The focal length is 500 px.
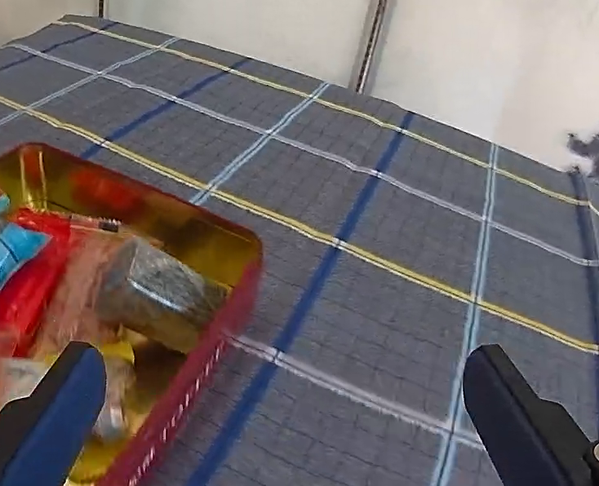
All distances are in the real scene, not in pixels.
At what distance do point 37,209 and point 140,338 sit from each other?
13.1 centimetres

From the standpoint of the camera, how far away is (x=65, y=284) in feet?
0.81

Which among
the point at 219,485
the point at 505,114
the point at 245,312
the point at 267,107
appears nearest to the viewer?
the point at 219,485

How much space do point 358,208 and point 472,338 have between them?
0.454 ft

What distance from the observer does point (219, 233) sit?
275 mm

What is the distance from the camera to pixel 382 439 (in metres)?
0.24

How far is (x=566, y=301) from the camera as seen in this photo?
354mm

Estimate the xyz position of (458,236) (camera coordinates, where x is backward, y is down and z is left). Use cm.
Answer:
(-39.0, -0.5, -12.8)

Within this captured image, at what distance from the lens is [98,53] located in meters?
0.53

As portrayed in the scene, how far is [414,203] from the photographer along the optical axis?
16.20 inches

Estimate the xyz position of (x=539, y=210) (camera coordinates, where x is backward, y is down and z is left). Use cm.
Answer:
(-45.0, -2.8, -23.3)

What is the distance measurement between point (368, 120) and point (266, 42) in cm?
30.8

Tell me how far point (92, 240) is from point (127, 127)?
0.18m

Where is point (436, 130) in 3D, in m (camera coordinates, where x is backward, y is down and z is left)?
(-0.536, -0.124, -0.153)

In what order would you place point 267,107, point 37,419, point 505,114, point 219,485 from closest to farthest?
point 37,419
point 219,485
point 267,107
point 505,114

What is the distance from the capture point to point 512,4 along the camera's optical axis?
1.875 ft

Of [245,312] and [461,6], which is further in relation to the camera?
[461,6]

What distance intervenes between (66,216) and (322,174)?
0.21 meters

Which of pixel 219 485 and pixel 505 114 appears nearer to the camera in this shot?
pixel 219 485

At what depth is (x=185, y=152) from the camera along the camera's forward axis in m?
0.40

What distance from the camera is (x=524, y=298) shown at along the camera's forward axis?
347mm

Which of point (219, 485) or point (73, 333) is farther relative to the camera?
point (73, 333)

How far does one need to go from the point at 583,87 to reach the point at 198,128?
522 millimetres
